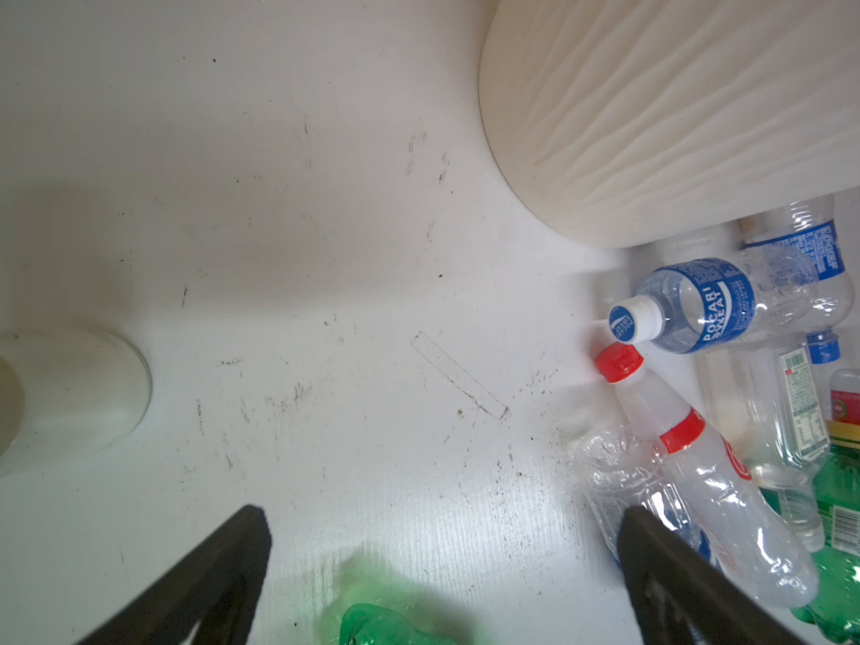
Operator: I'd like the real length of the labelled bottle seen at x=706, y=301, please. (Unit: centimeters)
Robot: 16.5cm.
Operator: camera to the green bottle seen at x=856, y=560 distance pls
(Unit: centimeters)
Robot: 27.8cm.
